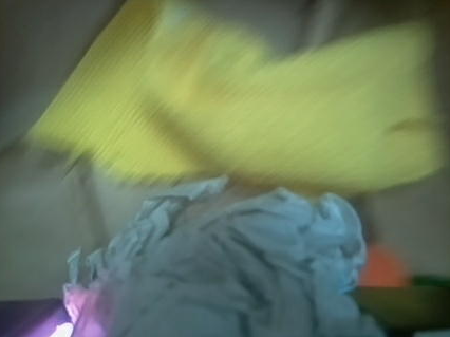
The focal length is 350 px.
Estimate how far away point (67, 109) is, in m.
0.14
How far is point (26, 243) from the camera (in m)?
0.14
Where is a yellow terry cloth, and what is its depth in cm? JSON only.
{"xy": [176, 94], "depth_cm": 11.7}
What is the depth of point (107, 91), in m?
0.14
